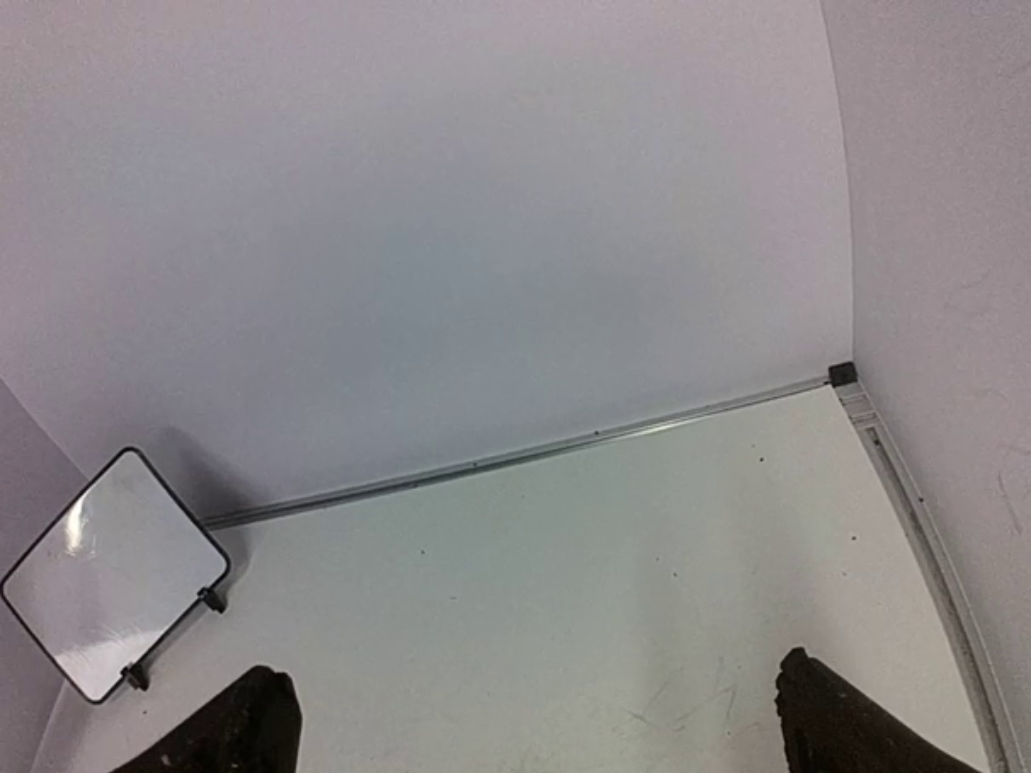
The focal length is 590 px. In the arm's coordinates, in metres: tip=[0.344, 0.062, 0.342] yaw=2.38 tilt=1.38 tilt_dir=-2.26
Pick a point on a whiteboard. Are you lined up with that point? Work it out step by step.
Whiteboard: at (546, 637)
Spot straight below the gripper: below the image
Offset right in the image ≈ -0.111 m
Offset up in the image ≈ 0.215 m
Image right, in the arm's axes = (cos(yaw), sin(yaw)) = (cos(2.38), sin(2.38)) = (-0.724, 0.690)
Image up, in the arm's axes = (-sin(yaw), cos(yaw)) = (-0.690, -0.724)
Move = offset right × image right + offset up × image up = -0.111 × (-0.724, 0.690) + 0.215 × (-0.690, -0.724) = (-0.068, -0.232) m
Goal = tip + move = (0.344, 0.062) + (-0.068, -0.232) = (0.276, -0.170) m
Length of the move = √((-0.068)² + (-0.232)²) = 0.242 m
Lined up (within 0.02 m)? 0.242 ≥ 0.02, so no
